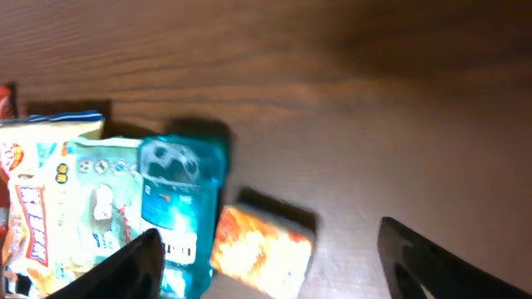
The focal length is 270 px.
If the image were rotated 180 degrees, which side of the orange packet at [262, 244] would the bottle at [179, 211] be on, right or left?
Answer:
Right
If a divider is placed between the bottle at [179, 211] and the orange packet at [262, 244], on which side of it in the image does the orange packet at [262, 244] end up, left or right?
Answer:
Right
